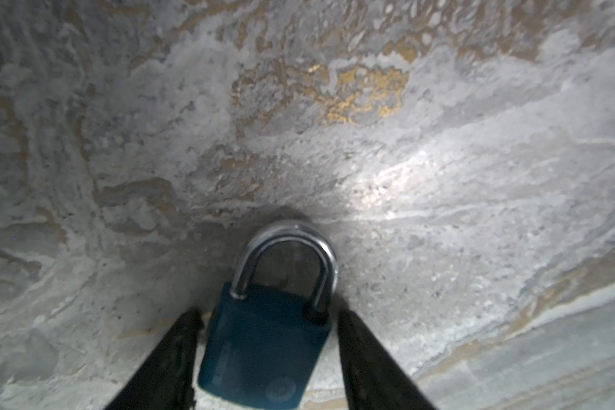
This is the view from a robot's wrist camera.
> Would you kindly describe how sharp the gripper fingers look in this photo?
They look dark and blurry.
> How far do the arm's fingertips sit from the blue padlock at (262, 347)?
0.013 m.
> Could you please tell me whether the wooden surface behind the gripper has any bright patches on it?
The surface actually looks like grey, marbled stone rather than wood, and it does have a bright patch.
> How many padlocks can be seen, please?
Just one padlock.
